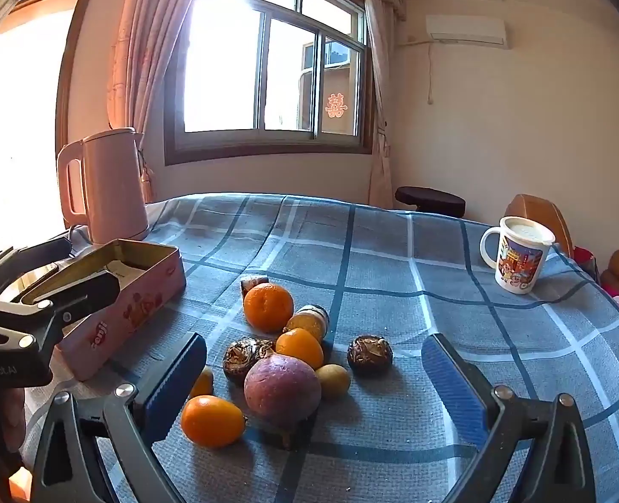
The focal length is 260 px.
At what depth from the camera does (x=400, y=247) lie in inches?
16.17

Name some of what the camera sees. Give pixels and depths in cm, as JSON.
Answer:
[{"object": "stool", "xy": [432, 200], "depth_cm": 182.3}, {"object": "printed mug", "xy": [519, 255], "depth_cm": 28.5}, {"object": "purple round fruit", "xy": [282, 385], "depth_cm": 13.5}, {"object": "open pink tin box", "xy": [140, 307], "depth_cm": 23.1}, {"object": "pink kettle", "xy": [110, 187], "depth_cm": 37.8}, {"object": "blue checked tablecloth", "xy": [395, 264], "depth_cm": 38.0}]

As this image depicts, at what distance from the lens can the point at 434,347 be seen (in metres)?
0.10

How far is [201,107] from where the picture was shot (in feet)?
3.87

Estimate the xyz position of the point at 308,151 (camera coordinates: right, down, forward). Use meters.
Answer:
(-0.012, -0.708, 1.754)

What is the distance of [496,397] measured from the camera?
58 mm

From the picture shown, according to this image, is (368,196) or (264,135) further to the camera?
(368,196)

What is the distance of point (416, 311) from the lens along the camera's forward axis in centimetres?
27.2

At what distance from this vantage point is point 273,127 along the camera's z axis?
1596mm

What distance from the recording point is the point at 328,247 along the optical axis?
0.41m

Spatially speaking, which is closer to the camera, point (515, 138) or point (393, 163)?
point (515, 138)

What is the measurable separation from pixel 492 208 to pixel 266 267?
2371 millimetres

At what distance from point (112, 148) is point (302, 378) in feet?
1.63

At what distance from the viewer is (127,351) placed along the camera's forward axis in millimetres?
194

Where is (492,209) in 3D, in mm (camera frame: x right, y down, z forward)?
(1657, -394, 1933)

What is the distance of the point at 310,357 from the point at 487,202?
8.061ft

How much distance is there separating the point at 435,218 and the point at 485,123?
2159 millimetres
